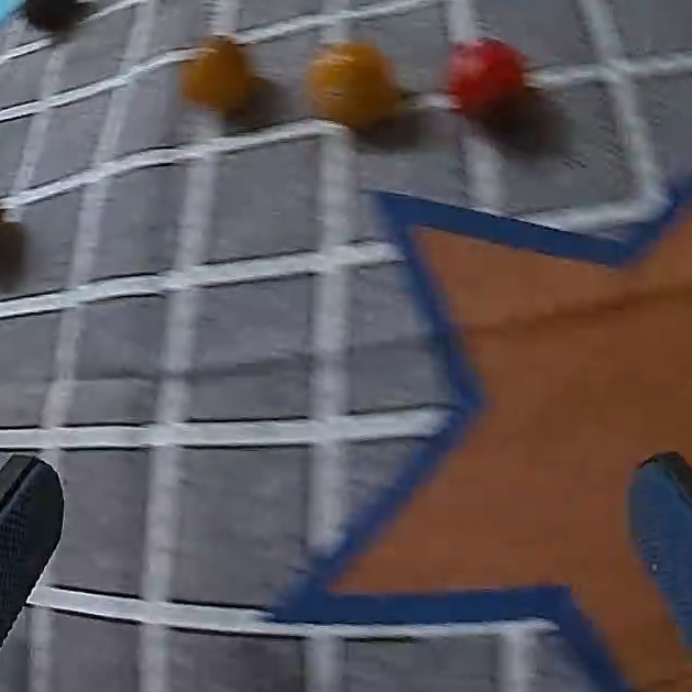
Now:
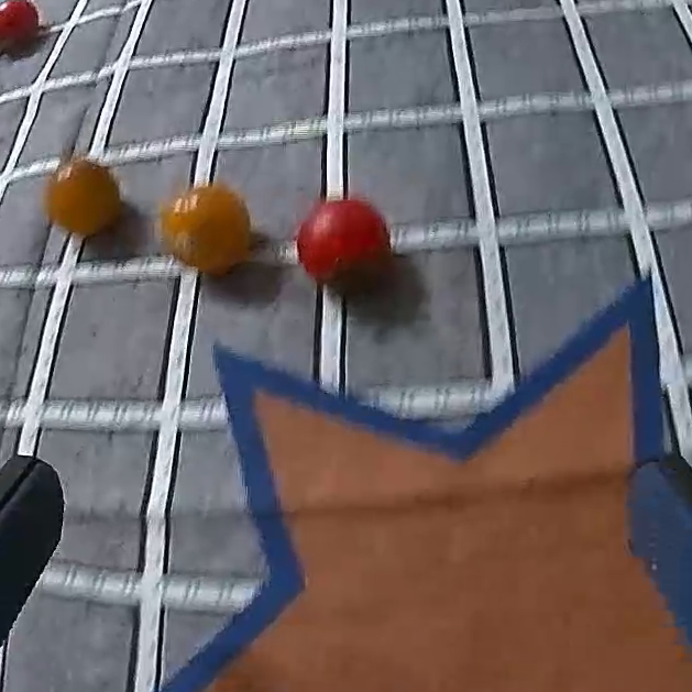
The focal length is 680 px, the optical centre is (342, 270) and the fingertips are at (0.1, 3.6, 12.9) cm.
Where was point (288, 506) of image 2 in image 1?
[462, 330]
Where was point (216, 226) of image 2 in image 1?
[365, 76]
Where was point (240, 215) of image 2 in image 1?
[385, 67]
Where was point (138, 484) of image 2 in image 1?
[303, 331]
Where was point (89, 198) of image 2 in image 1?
[228, 72]
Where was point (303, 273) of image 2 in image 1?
[446, 118]
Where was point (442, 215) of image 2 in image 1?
[569, 59]
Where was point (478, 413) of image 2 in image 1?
[634, 225]
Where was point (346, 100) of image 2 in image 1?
out of view
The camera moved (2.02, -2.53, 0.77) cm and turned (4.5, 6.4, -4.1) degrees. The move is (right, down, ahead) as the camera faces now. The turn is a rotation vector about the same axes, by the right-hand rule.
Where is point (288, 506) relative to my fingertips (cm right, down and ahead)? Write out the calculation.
In image 1: (462, 330)
Lens distortion: too large to triangulate
Estimated depth: about 14.1 cm
Right of the camera: about -1.2 cm
Down from the camera: about 5.1 cm
From the fingertips = (right, down, depth) - fingertips = (-1.2, 5.1, 14.1) - (0.1, 3.6, 12.9) = (-1.3, 1.5, 1.2) cm
Would the fingertips close on that exact spot? maybe
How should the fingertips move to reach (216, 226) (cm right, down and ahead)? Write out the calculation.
In image 1: (365, 76)
Lens distortion: small
Corrected for the turn = (365, 76) rotated by (-4.5, -6.4, 4.1) degrees = (301, 132)
Parallax in y = 132 - 226 = -94 px
Pixels from centre = 132 - 270 = -138 px
Depth = (focal length * move down - pixels from centre * move ahead) / parallax = (680 * (-2.53) - (-138) * 0.77) / (-94) = (-1720.4 - (-106.26)) / (-94) = -1614.14 / (-94) = 17.2 cm
Right of the camera = (x - centre x) * depth / focal length = (216 - 342) * 17.2 / 680 = -3.2 cm
Down from the camera = (y - centre y) * depth / focal length = (226 - 270) * 17.2 / 680 = -1.1 cm
From the fingertips = (right, down, depth) - fingertips = (-3.2, -1.1, 17.2) - (0.1, 3.6, 12.9) = (-3.3, -4.7, 4.3) cm
Would the fingertips close on that exact spot? no
